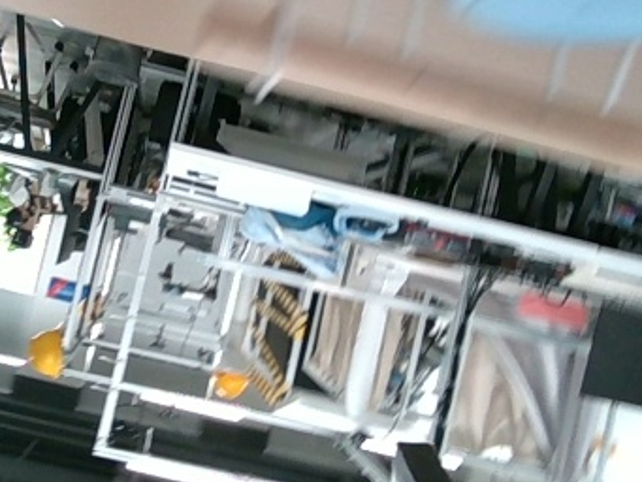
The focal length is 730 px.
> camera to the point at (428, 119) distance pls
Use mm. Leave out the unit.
182
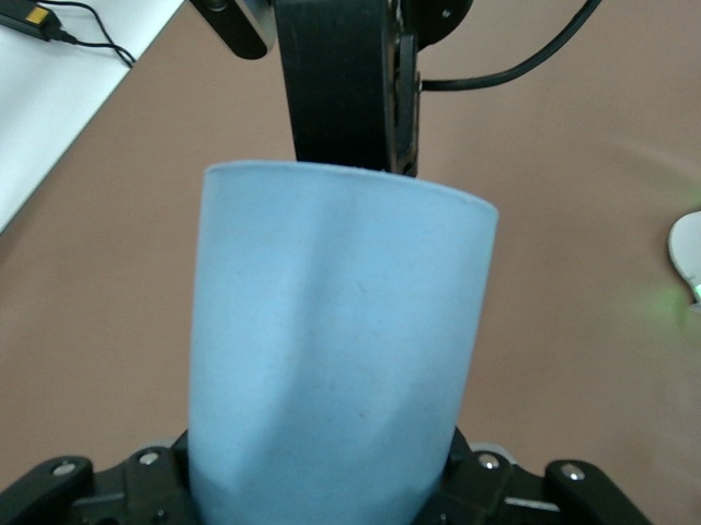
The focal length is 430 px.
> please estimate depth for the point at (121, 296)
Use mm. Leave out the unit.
587
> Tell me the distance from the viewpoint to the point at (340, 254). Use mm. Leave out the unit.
81
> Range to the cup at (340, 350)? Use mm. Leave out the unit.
84
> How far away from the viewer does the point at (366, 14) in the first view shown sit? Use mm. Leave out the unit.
603
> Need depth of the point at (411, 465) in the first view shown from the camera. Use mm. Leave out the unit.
145
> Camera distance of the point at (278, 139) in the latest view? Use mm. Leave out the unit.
687
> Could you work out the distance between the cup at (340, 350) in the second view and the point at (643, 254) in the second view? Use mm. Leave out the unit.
757
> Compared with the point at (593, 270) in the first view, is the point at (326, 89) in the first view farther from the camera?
no
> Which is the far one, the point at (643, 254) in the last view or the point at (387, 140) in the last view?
point at (643, 254) in the last view
